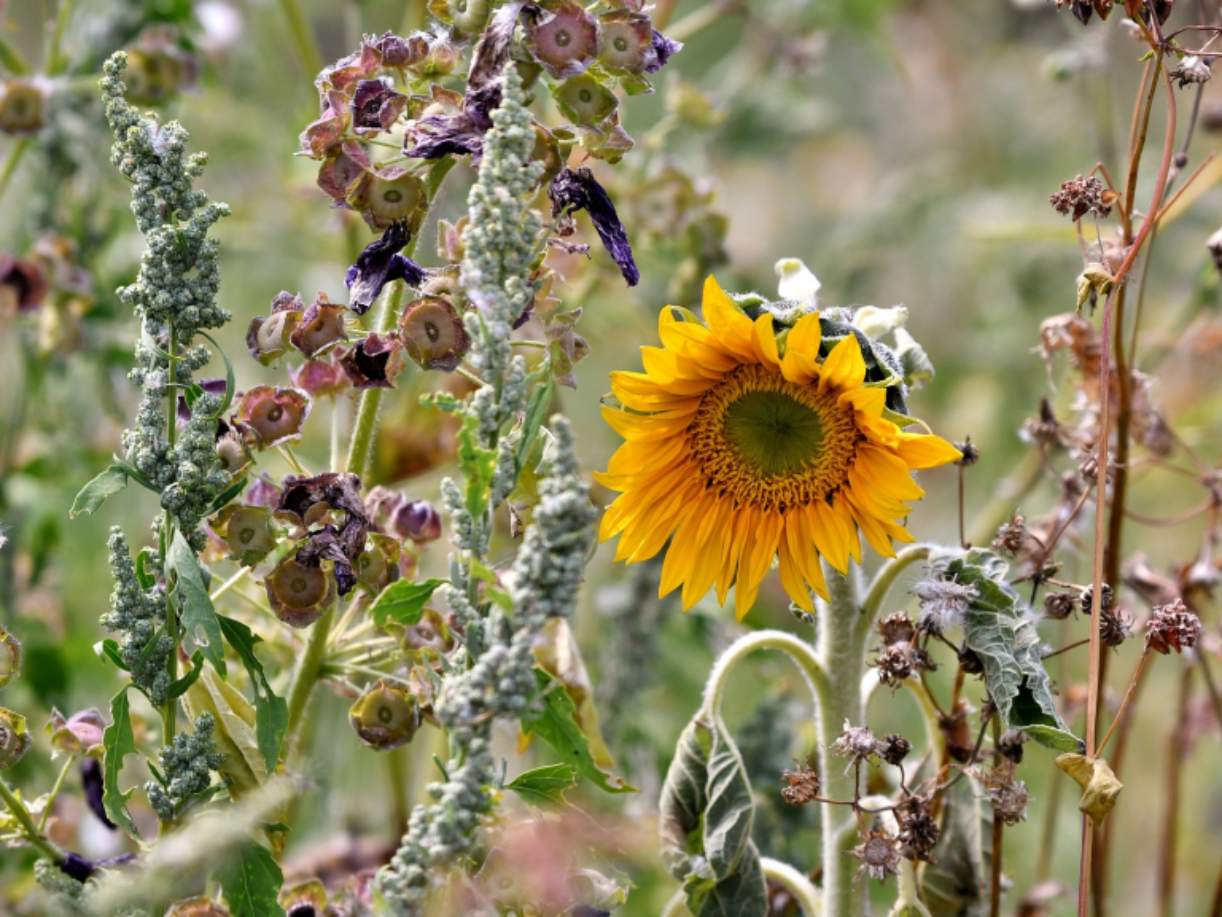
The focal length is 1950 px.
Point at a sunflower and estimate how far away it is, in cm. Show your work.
Position in the image: (758, 454)
Opposite edges: (608, 421), (953, 460)
Span in pixels = √((953 - 608)² + (460 - 421)²) = 347 px
Physical span ≈ 10.8 cm
Distance from the camera = focal length · physical span / span in pixels = 1950 · 10.8 / 347 = 60.7 cm
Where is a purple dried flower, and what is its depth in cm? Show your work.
Position in the image: (599, 212)
Opposite edges: (560, 171), (637, 284)
Span in pixels = √((637 - 560)² + (284 - 171)²) = 137 px
Physical span ≈ 4.0 cm
Distance from the camera = focal length · physical span / span in pixels = 1950 · 4.0 / 137 = 56.9 cm
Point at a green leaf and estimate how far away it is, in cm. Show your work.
Position in the image: (1006, 647)
Opposite edges: (961, 551), (1055, 749)
Span in pixels = √((1055 - 961)² + (749 - 551)²) = 219 px
Physical span ≈ 6.2 cm
Distance from the camera = focal length · physical span / span in pixels = 1950 · 6.2 / 219 = 55.2 cm
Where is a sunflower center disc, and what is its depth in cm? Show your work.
Position in the image: (772, 440)
Opposite edges: (691, 421), (853, 459)
Span in pixels = √((853 - 691)² + (459 - 421)²) = 166 px
Physical span ≈ 5.2 cm
Distance from the camera = focal length · physical span / span in pixels = 1950 · 5.2 / 166 = 61.1 cm
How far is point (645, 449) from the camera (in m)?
0.604
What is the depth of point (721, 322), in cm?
57.4
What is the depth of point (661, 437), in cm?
60.8
